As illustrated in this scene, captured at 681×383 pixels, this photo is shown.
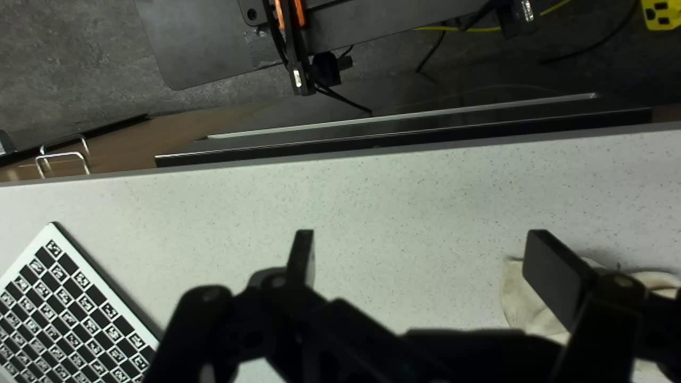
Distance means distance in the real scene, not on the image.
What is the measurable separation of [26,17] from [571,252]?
195.5 centimetres

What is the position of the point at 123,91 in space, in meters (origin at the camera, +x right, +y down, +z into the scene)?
(-0.829, -0.389, 1.482)

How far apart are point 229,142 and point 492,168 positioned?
0.35 meters

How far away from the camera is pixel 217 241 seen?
50.3 centimetres

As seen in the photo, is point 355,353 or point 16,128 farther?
point 16,128

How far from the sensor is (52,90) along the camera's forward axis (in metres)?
1.56

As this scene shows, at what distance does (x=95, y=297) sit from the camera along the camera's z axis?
608 mm

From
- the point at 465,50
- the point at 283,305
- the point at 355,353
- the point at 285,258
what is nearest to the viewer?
the point at 355,353

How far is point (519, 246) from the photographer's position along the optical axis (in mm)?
401

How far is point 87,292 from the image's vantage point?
607mm

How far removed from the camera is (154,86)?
1442mm

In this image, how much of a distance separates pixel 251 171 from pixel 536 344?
1.286 feet

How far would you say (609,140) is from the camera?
34.3 cm

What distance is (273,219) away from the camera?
46.7 cm

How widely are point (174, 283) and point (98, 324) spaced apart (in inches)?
7.73

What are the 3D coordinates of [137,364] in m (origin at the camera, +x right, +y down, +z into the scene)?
(-0.340, 0.285, 0.650)

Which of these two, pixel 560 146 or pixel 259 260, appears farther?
pixel 259 260
